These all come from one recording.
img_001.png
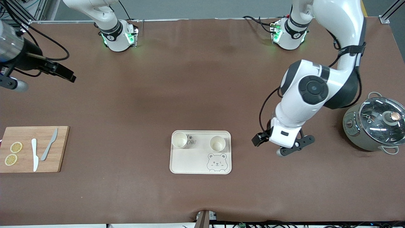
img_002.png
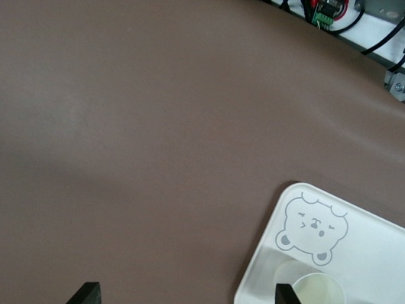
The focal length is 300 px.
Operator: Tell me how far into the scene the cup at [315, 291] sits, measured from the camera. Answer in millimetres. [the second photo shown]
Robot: about 409 millimetres
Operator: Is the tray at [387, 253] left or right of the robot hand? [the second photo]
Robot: right
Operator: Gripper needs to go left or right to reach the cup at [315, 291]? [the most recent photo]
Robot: right
